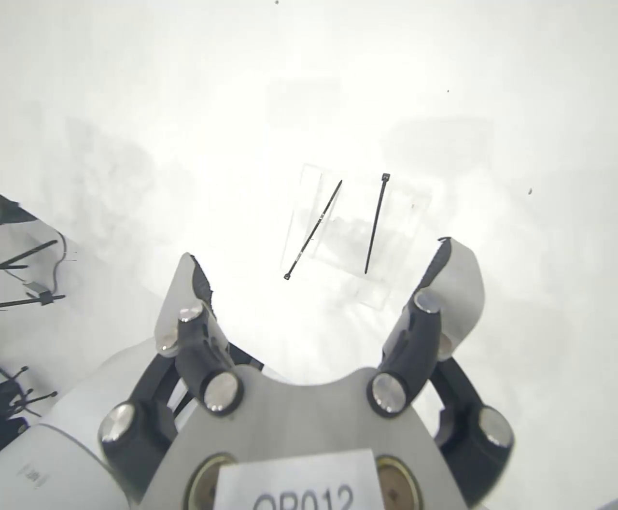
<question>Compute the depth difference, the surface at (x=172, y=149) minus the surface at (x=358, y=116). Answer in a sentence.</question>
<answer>The depth of the surface at (x=172, y=149) minus the depth of the surface at (x=358, y=116) comes out to 6.8cm.</answer>
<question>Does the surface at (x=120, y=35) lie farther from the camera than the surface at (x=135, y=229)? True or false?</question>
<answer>False</answer>
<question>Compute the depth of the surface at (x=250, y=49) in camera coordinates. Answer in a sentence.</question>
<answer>From the lens, the surface at (x=250, y=49) is about 19.1cm away.</answer>
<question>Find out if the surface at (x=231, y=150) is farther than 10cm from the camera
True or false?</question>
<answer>True</answer>
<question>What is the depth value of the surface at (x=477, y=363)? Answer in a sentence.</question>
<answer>From the lens, the surface at (x=477, y=363) is about 19.6cm away.</answer>
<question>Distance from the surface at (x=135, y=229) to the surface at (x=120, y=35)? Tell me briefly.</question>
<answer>Straight-line distance, the surface at (x=120, y=35) to the surface at (x=135, y=229): 21.9cm.</answer>
